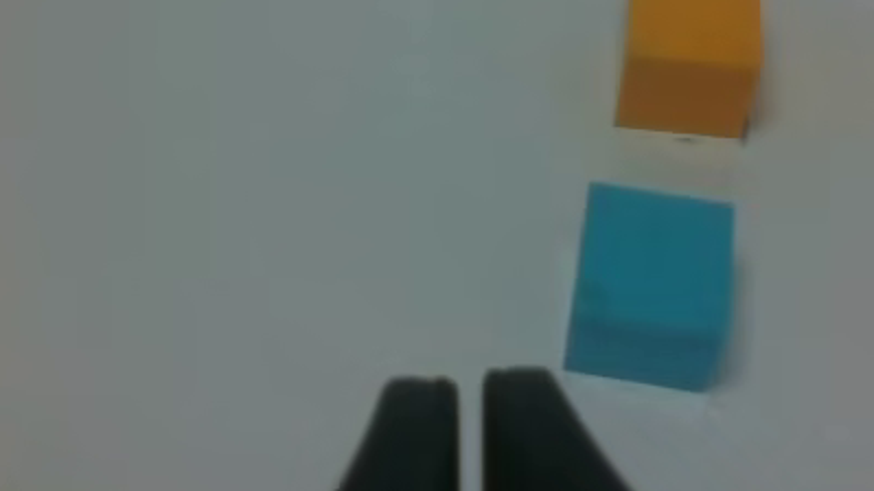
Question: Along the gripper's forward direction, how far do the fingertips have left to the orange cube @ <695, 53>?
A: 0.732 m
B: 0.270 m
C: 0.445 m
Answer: B: 0.270 m

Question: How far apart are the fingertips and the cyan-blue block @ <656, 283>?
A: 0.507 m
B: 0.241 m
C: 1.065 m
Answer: B: 0.241 m

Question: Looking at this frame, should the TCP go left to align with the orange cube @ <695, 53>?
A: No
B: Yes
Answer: A: No

